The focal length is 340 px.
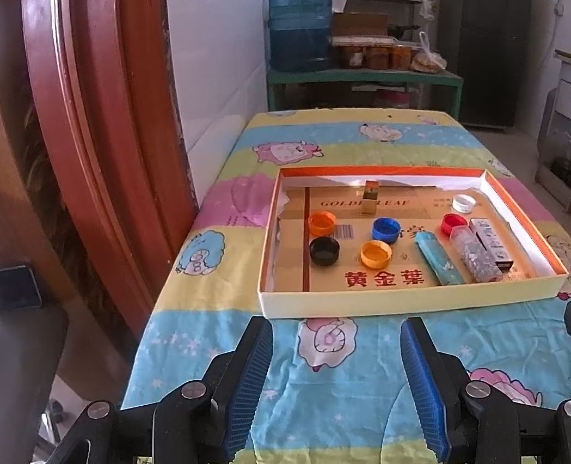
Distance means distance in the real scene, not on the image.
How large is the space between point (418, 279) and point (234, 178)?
0.32 meters

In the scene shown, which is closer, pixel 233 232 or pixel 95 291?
pixel 233 232

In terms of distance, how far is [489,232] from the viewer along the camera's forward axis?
33.3 cm

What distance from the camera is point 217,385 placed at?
0.269 ft

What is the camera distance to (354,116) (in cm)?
73.3

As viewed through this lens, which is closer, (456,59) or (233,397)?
(233,397)

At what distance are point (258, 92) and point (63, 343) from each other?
88.8 cm

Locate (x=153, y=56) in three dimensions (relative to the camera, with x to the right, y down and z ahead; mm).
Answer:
(-145, -182, 301)

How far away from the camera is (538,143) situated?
1592 millimetres

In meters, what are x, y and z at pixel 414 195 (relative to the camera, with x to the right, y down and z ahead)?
(0.173, -0.050, 0.429)

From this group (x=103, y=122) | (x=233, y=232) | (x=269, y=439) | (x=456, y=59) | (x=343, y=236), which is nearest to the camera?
(x=269, y=439)

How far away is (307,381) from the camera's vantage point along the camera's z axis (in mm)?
233

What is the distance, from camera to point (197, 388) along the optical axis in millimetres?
79

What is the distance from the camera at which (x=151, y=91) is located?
31.0 centimetres

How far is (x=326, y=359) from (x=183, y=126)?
12.65 inches

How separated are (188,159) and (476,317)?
1.239 feet

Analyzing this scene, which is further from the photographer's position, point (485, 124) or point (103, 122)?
point (485, 124)

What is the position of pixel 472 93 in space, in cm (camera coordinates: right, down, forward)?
(129.5, -101.0, 197.9)

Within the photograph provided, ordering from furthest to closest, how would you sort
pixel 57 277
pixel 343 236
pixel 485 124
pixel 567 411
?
pixel 485 124 > pixel 57 277 > pixel 343 236 > pixel 567 411

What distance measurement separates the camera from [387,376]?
0.754 feet

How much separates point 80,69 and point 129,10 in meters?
0.07

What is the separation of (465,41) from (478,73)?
267 mm

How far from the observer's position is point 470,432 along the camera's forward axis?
0.06 meters
